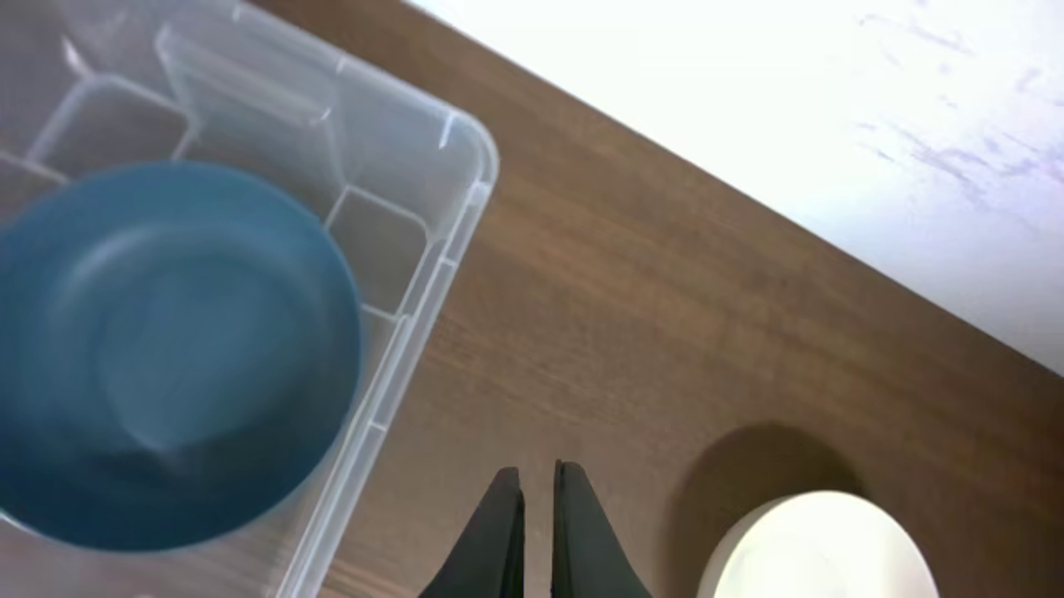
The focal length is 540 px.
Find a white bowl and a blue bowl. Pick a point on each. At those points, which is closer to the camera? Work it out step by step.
White bowl: at (818, 547), depth ≈ 43.1 cm
Blue bowl: at (183, 329), depth ≈ 33.7 cm
Comparison: 33.7 < 43.1
Closer to the camera: blue bowl
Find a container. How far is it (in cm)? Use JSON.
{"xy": [145, 80], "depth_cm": 34.7}
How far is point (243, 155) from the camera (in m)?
0.362
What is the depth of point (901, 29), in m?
0.287
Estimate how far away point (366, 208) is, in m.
0.380
